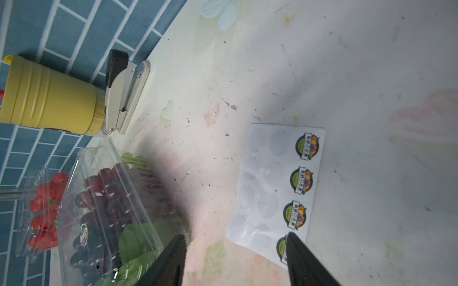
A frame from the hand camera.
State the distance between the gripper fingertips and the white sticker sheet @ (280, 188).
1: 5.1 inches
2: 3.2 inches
2: 3.2 inches

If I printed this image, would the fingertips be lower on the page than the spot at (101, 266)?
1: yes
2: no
2: no

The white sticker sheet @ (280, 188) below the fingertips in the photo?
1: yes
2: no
2: no

